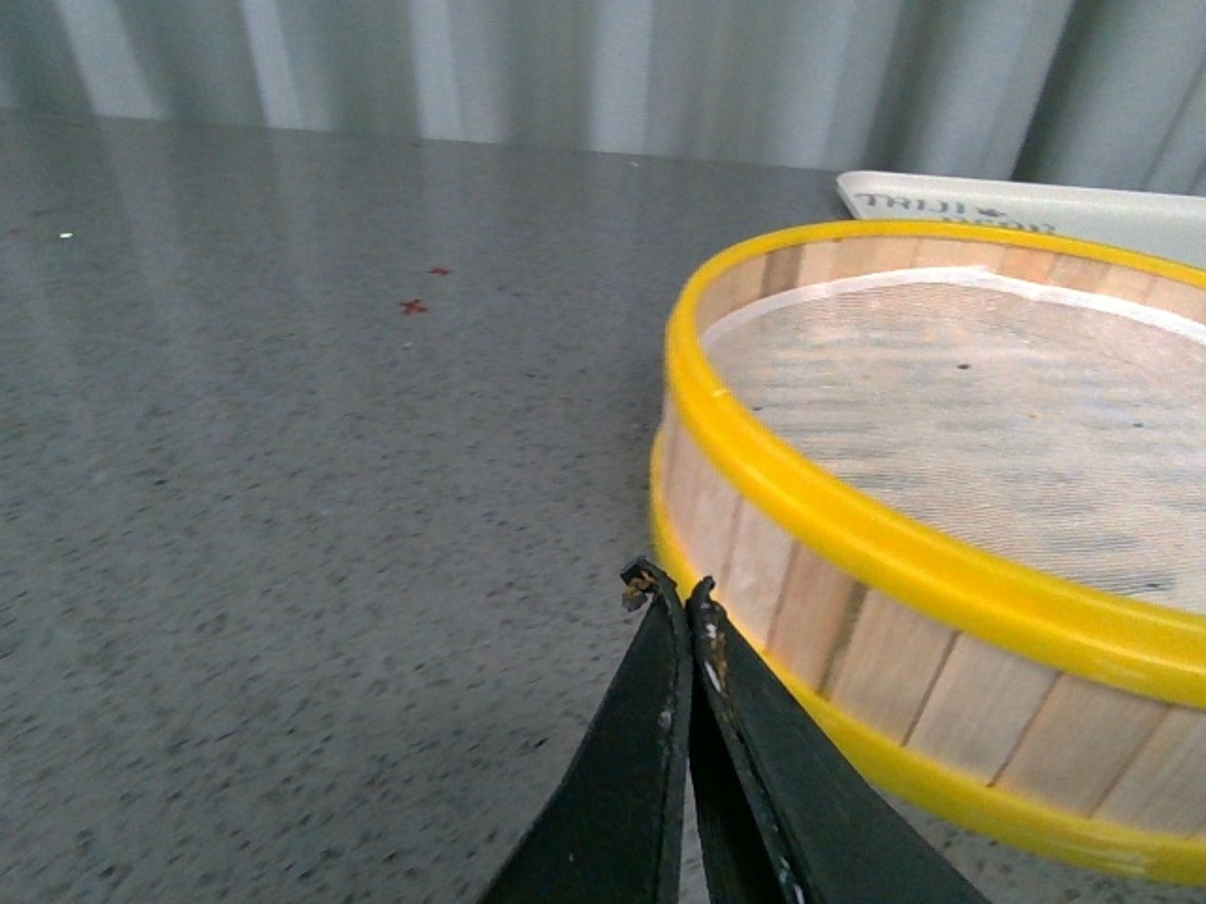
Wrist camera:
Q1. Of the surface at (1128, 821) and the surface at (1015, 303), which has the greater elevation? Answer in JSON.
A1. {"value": "surface at (1015, 303)"}

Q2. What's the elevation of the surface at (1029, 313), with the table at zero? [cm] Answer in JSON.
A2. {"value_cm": 3.9}

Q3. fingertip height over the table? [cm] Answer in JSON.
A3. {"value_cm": 7.6}

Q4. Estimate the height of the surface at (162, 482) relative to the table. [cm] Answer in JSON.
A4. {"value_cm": 0.0}

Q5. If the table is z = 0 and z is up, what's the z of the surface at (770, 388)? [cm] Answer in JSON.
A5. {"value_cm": 2.9}

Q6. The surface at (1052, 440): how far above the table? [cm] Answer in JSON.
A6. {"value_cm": 2.8}

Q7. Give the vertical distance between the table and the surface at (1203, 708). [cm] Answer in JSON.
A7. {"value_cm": 5.1}

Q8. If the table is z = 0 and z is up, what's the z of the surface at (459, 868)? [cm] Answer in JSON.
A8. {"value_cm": 0.0}

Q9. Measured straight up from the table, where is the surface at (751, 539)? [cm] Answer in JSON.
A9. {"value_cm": 4.3}

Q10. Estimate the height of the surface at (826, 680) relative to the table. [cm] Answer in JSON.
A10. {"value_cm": 2.0}

